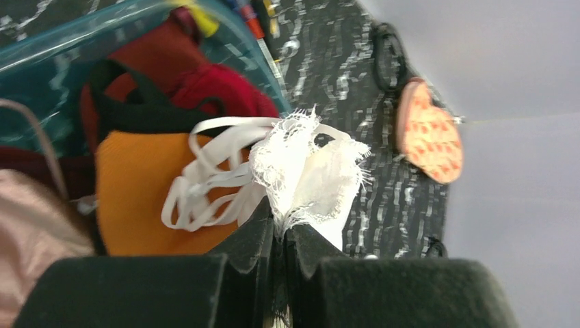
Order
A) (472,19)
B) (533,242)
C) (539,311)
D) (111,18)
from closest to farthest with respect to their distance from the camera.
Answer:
1. (111,18)
2. (472,19)
3. (539,311)
4. (533,242)

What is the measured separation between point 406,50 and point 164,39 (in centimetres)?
61.7

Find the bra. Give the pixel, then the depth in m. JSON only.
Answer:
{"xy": [307, 167], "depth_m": 0.127}

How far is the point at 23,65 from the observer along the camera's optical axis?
18.0 cm

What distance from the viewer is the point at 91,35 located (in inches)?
7.84

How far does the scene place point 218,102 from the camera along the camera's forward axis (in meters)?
0.222

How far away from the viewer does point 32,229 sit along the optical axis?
0.211m

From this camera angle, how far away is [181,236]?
20.5 cm

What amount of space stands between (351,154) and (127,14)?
0.655 feet

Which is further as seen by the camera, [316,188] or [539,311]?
[539,311]

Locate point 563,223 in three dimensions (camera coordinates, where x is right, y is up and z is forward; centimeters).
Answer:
(66.3, -13.5, 69.5)

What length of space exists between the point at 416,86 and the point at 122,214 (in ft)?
2.005

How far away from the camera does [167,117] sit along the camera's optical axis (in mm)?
199

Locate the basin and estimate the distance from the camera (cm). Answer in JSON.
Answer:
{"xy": [102, 31], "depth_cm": 20.5}

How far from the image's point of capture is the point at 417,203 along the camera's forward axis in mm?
712

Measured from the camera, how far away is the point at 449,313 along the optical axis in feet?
0.097

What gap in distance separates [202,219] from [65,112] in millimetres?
168

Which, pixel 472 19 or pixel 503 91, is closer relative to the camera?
pixel 472 19

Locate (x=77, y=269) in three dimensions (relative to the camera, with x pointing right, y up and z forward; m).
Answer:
(-0.023, -0.011, 0.033)
